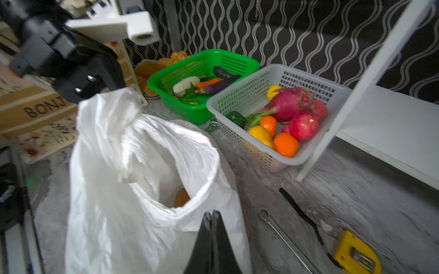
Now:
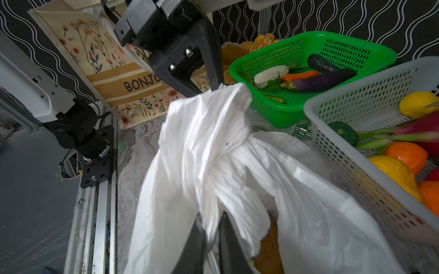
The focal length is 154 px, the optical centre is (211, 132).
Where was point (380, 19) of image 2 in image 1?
[247, 42]
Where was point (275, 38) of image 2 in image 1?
[187, 54]
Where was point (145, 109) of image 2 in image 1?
[59, 134]
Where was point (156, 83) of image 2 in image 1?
[69, 105]
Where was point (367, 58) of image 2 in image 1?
[246, 66]
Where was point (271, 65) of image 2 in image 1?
[186, 76]
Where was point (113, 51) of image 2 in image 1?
[2, 75]
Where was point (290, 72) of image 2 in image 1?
[201, 81]
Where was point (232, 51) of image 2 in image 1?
[150, 67]
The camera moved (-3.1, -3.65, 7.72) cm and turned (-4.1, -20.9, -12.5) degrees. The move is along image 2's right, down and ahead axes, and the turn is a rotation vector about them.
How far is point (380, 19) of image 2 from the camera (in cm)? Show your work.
Match in image 1: (247, 42)
Lens distortion: small, but non-square pixels can throw off triangulation
Estimated depth ≈ 39.3 cm
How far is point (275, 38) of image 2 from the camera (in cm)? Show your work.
Match in image 1: (187, 54)
Lens distortion: small, but non-square pixels can throw off triangulation
Estimated depth ≈ 71.4 cm
